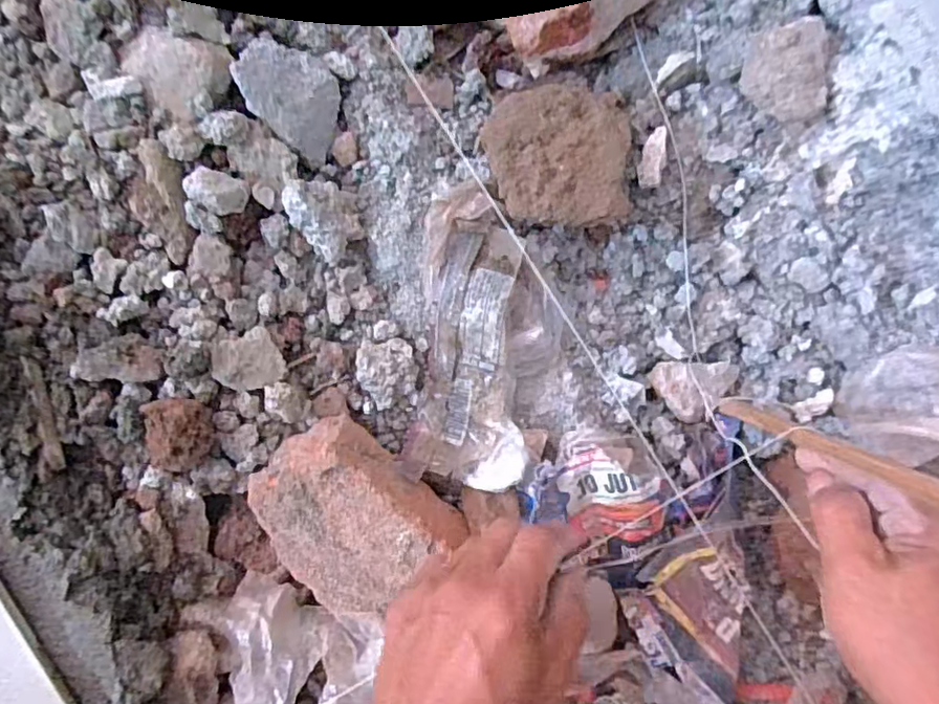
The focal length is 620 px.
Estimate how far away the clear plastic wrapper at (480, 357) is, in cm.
36.2
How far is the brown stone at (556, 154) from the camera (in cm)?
35.8
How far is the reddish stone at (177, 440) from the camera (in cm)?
33.5
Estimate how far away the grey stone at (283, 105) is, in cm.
35.1
